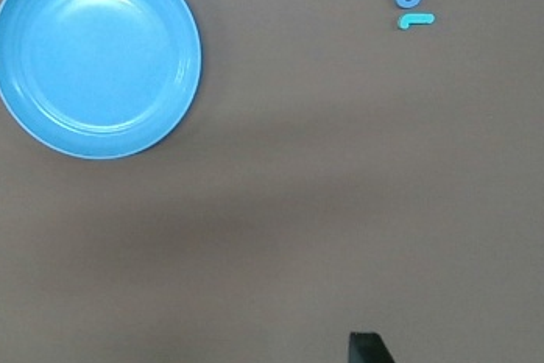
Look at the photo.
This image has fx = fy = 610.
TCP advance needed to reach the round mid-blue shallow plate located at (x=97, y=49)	43 cm
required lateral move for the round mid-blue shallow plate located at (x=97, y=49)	left
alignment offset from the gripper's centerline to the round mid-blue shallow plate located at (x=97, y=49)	left: 10 cm, up: 9 cm
